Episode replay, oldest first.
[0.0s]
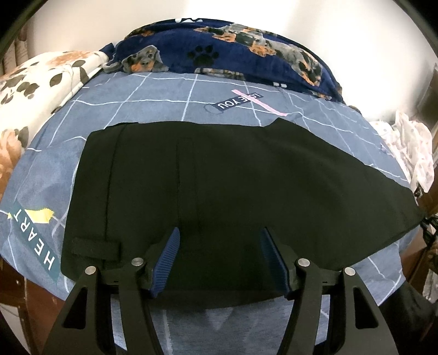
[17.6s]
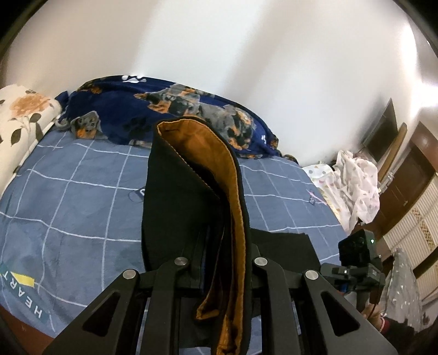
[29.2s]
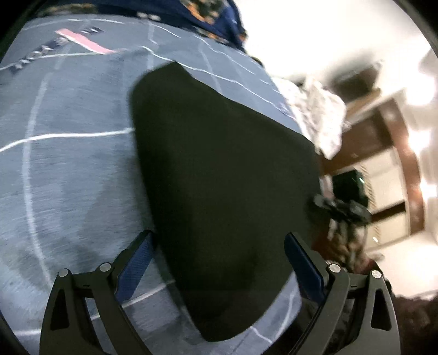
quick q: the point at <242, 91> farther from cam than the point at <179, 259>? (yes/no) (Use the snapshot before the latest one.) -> Yes.
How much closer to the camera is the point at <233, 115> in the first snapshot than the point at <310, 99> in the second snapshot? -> 43.9 cm.
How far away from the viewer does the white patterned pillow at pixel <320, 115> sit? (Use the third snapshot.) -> 86.9 cm.
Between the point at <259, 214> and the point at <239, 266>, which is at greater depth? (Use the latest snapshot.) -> The point at <259, 214>.
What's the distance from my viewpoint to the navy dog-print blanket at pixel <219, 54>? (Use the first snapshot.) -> 33.5 cm.
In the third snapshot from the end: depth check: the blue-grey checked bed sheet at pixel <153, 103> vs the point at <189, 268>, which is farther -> The blue-grey checked bed sheet at pixel <153, 103>.
